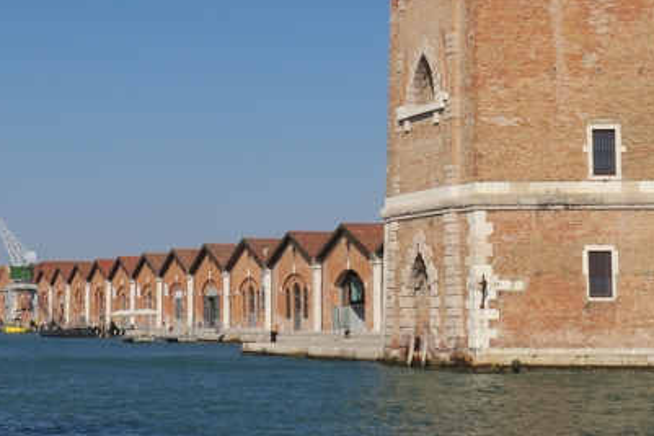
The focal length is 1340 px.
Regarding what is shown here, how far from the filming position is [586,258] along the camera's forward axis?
3763cm

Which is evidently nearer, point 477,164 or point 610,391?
point 610,391

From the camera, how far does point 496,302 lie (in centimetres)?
3746

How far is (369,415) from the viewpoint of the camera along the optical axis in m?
27.2

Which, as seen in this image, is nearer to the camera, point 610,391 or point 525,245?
point 610,391

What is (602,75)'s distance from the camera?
1489 inches

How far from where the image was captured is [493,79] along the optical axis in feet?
124

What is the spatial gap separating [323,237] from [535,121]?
4282cm

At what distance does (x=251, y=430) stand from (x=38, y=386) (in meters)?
18.3

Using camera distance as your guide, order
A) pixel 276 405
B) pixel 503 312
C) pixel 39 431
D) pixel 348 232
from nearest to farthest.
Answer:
pixel 39 431 → pixel 276 405 → pixel 503 312 → pixel 348 232

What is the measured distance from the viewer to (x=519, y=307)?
37.5 meters

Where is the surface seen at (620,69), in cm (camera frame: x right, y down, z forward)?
(825, -419, 3782)

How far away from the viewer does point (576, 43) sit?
37.8 m

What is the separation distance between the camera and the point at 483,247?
37.4 metres

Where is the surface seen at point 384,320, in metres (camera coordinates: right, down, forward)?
(1.89, 3.40, 45.09)

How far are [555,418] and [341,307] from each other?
50809 millimetres

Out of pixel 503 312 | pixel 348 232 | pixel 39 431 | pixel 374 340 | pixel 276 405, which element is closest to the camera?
pixel 39 431

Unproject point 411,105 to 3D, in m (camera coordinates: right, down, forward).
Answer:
(2.66, -3.54, 42.04)

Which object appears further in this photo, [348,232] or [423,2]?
[348,232]

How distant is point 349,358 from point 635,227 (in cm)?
1411

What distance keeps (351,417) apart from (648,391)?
25.4ft

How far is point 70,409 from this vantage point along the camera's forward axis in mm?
31731

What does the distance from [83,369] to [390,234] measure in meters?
16.1
